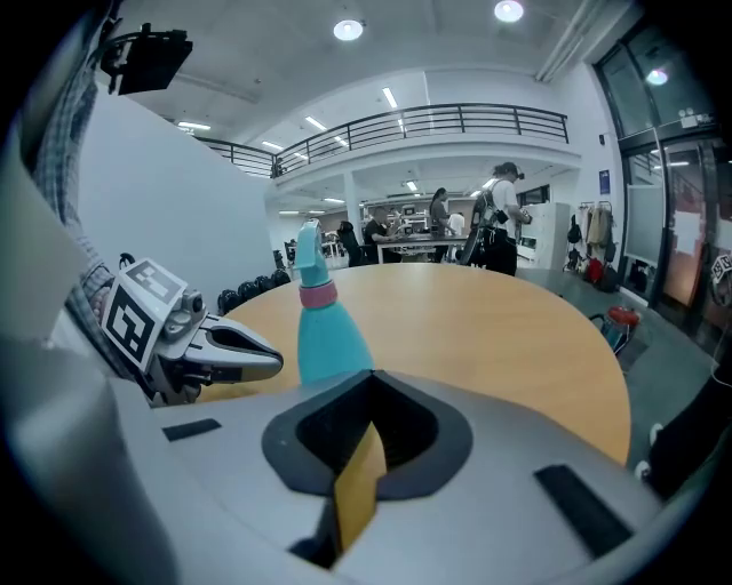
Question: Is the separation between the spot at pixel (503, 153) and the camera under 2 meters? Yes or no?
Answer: no

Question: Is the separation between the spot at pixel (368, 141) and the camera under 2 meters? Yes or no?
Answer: no

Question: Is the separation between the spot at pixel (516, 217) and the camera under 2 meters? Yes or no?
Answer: yes

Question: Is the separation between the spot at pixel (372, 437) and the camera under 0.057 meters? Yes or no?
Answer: no

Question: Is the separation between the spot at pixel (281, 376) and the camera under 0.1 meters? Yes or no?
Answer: no

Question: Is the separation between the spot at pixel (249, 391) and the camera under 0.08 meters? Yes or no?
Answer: no

